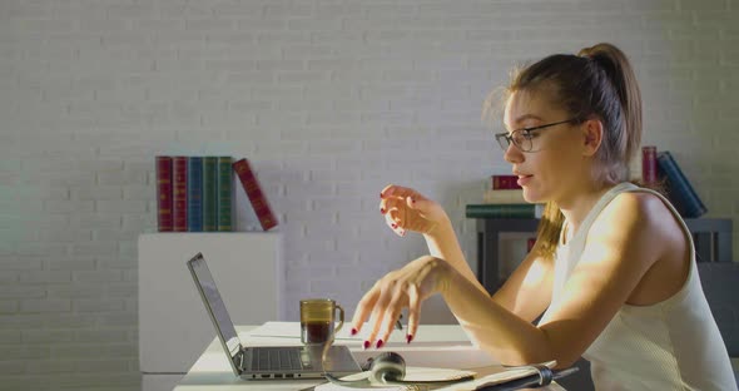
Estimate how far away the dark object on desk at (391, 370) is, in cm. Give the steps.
Endpoints: (326, 379), (475, 373)
Real size ≈ 26.2 cm
Size in the image = √((475 − 326)² + (379 − 373)²) = 149 px
Focal length ≈ 910 px
Distance from the camera = focal length × real size ÷ size in the image = 910 × 26.2 ÷ 149 = 160.0 cm
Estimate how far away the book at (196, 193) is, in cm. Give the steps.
Endpoints: (195, 156), (195, 231)
Real size ≈ 35.5 cm
Size in the image = 231 − 156 = 75 px
Distance from the camera = focal length × real size ÷ size in the image = 910 × 35.5 ÷ 75 = 430.7 cm
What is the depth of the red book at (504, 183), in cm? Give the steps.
Endpoints: (491, 187), (521, 187)
Real size ≈ 14.3 cm
Size in the image = 521 − 491 = 30 px
Distance from the camera = focal length × real size ÷ size in the image = 910 × 14.3 ÷ 30 = 433.8 cm
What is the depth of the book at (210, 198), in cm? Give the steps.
Endpoints: (210, 156), (209, 231)
Real size ≈ 35.5 cm
Size in the image = √((210 − 209)² + (231 − 156)²) = 75 px
Distance from the camera = focal length × real size ÷ size in the image = 910 × 35.5 ÷ 75 = 430.7 cm
